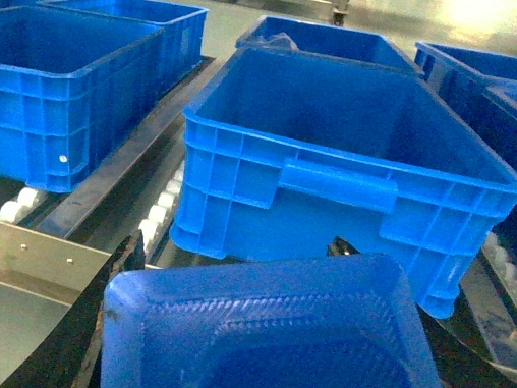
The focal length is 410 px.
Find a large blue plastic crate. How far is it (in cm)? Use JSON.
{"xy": [250, 330], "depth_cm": 5.8}
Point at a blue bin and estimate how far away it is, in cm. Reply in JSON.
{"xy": [350, 177], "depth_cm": 37.3}
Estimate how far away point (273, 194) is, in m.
0.412
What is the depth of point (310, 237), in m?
0.428
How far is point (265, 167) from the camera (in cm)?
40.2
